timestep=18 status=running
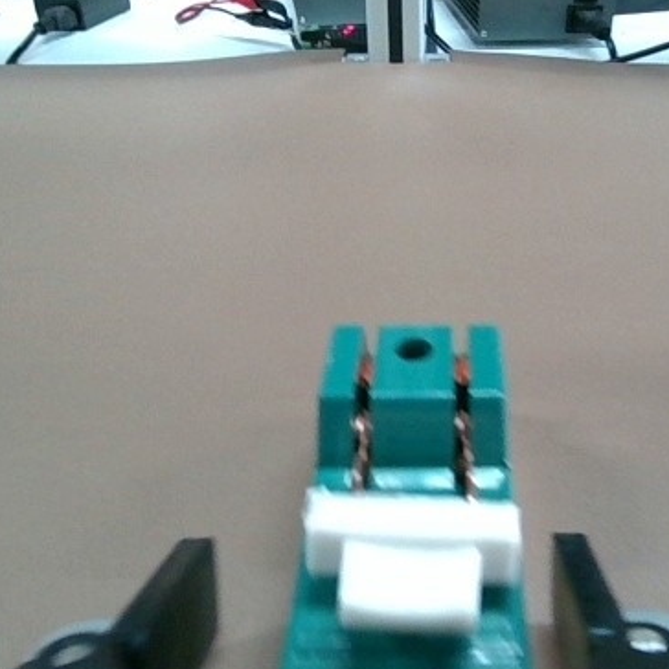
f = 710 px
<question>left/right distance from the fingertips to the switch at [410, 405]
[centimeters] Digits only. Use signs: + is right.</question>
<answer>+0.6</answer>
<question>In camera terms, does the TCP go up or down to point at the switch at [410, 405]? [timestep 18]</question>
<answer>up</answer>
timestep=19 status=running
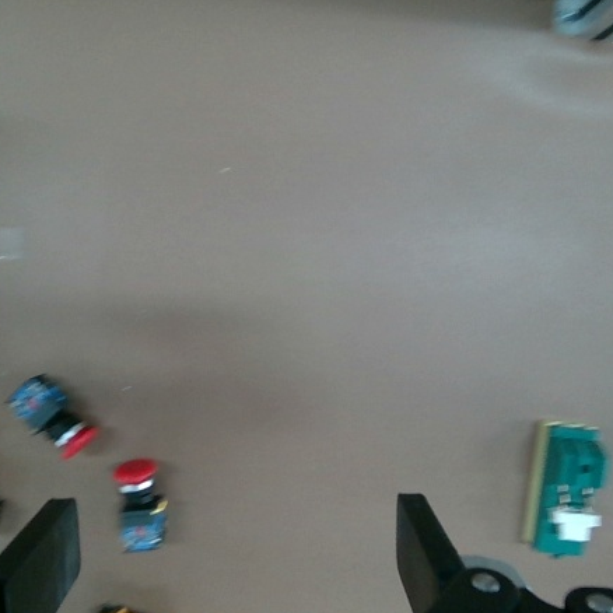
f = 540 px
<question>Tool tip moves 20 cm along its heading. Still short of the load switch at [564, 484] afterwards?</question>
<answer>yes</answer>
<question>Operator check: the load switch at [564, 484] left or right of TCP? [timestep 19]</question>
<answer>right</answer>
